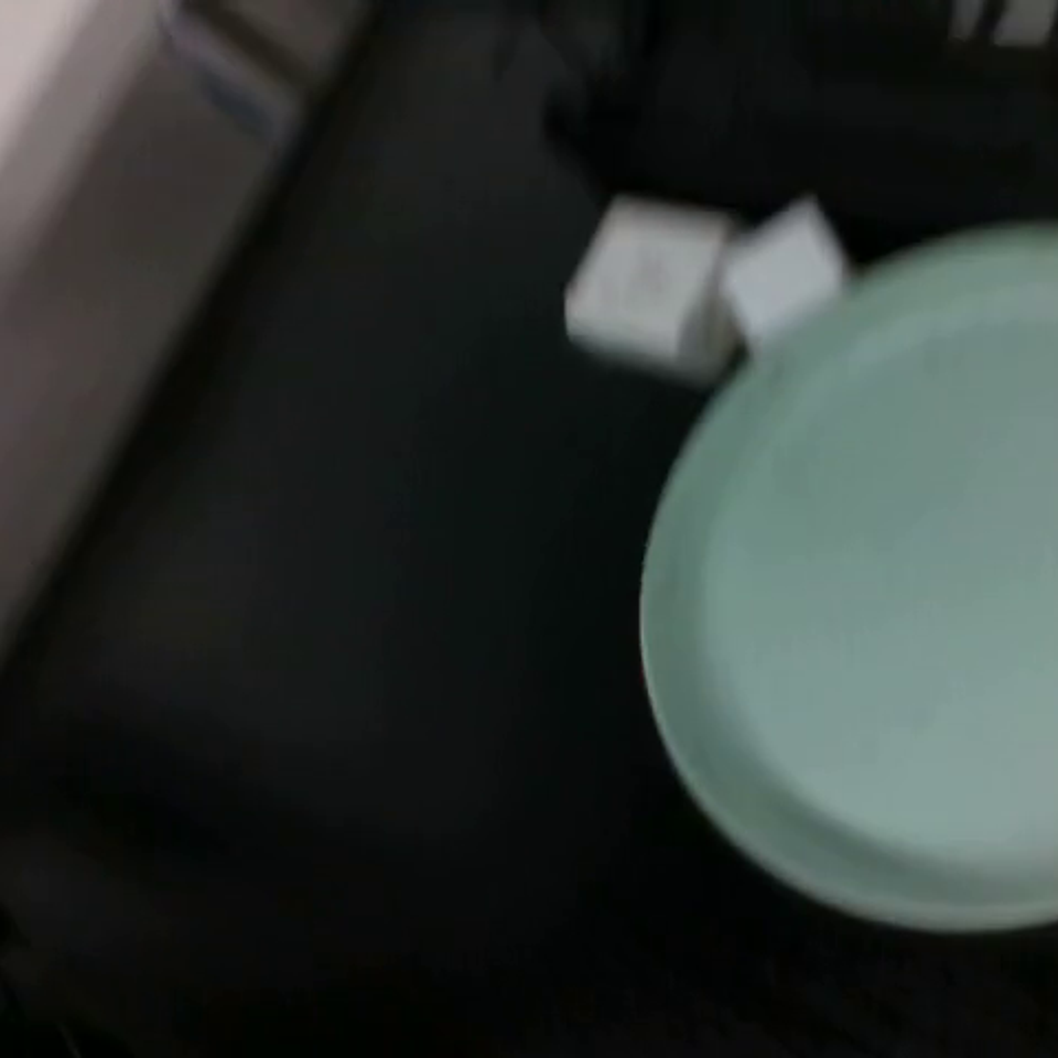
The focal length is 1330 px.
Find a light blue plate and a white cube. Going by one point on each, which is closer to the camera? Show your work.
Light blue plate: pixel (1012, 556), depth ≈ 35.8 cm
White cube: pixel (644, 292), depth ≈ 43.1 cm
Depths: 35.8 < 43.1
Answer: light blue plate
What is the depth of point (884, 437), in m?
0.39
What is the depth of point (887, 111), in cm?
42.8
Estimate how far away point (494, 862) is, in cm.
41.0
